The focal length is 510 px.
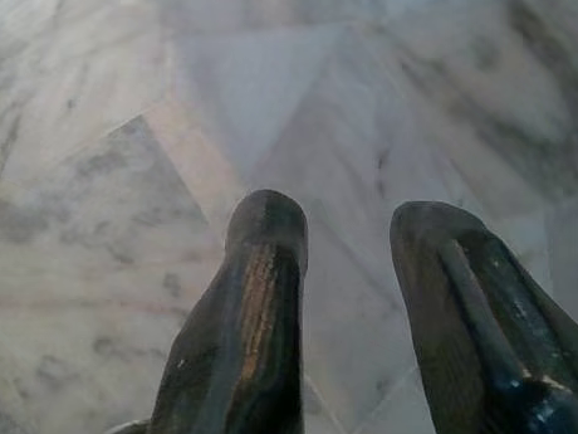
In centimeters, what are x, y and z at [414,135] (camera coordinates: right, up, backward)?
(16.9, 11.1, -68.7)

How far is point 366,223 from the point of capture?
0.67m

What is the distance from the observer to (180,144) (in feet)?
2.21

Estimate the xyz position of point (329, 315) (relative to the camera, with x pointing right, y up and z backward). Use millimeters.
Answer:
(52, -124, -656)

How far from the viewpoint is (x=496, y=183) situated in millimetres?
691

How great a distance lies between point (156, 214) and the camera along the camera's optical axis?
66.3 centimetres

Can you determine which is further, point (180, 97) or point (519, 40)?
point (519, 40)

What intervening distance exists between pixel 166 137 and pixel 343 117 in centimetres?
23.9

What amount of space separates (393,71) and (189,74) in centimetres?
28.1

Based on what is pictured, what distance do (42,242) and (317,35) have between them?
0.46m

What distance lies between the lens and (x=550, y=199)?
27.58 inches

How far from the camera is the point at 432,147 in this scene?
0.69 metres

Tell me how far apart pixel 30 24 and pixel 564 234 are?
2.582ft

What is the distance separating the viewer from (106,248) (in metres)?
0.66

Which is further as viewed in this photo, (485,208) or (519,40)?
(519,40)

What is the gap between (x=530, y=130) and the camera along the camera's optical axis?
28.28 inches

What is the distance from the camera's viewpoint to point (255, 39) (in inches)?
27.25

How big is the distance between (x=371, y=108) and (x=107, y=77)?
14.22 inches

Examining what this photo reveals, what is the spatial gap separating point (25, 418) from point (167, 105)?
430mm

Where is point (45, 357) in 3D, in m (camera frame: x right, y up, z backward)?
(-0.303, -0.175, -0.641)
